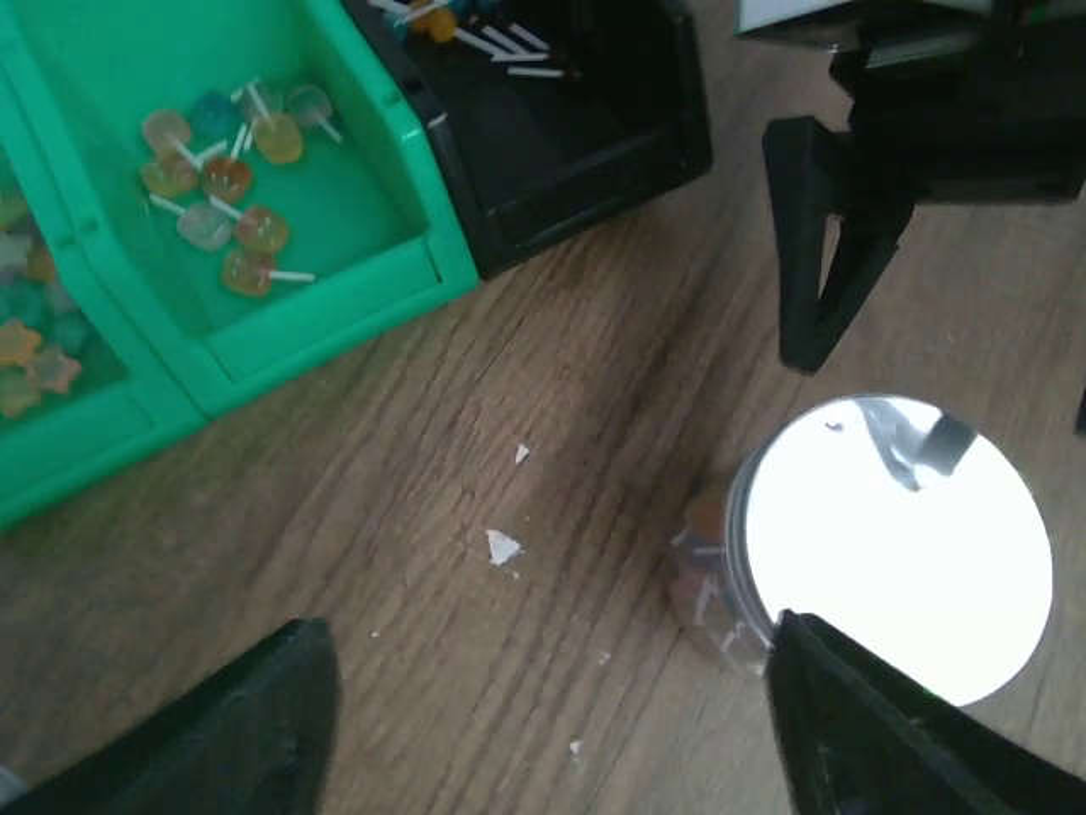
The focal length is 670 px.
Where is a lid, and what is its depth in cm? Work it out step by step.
Location: (895, 527)
Opposite edges: (758, 467), (1049, 605)
Span in the image = √((1049 - 758)² + (605 - 467)²) = 322 px
Physical span ≈ 8.3 cm
Depth = focal length · physical span / span in the image = 670 · 8.3 / 322 = 17.3 cm
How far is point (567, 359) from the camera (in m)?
0.300
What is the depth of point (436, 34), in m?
0.341
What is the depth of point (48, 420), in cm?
23.5
